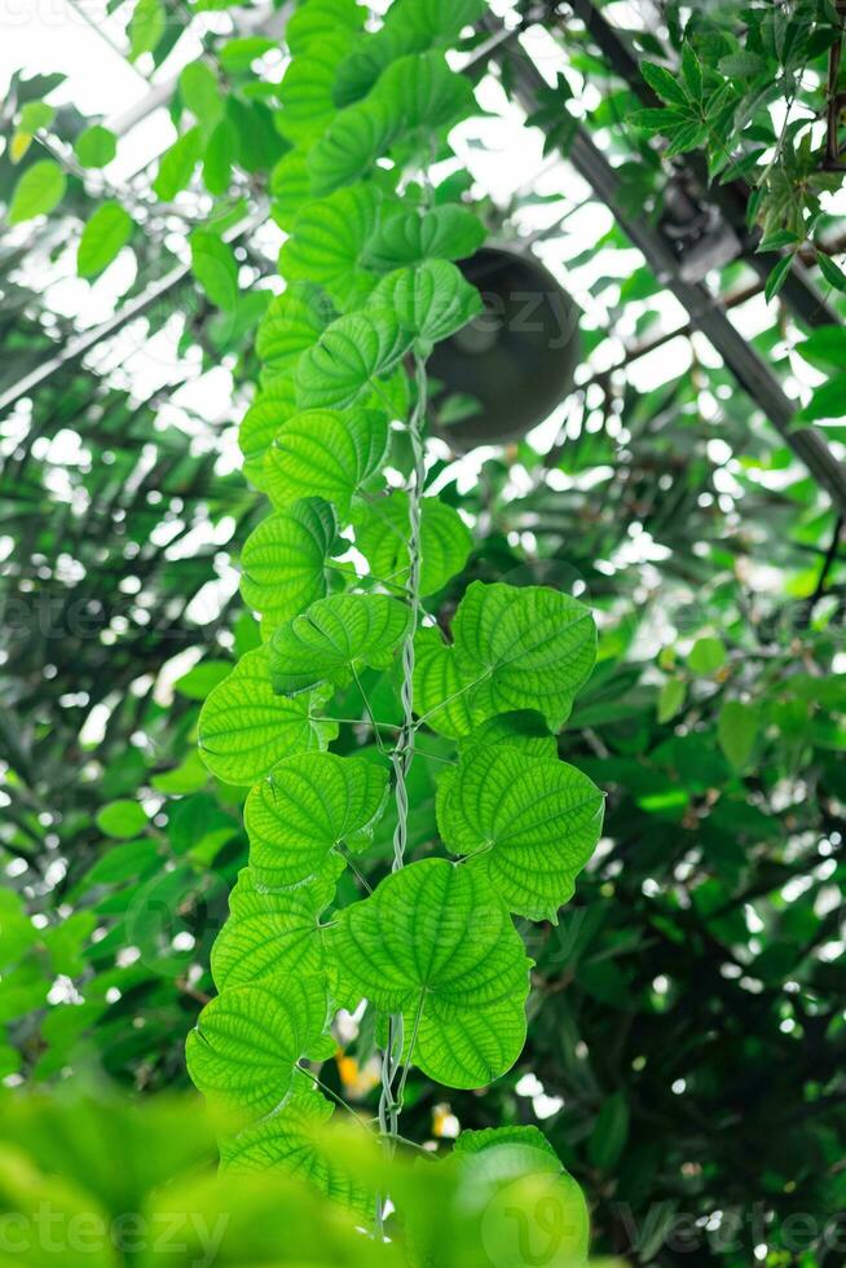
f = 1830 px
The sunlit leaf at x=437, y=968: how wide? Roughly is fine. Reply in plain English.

Close to 115 millimeters.

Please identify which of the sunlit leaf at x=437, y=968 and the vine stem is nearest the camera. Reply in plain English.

It looks like the sunlit leaf is nearer.

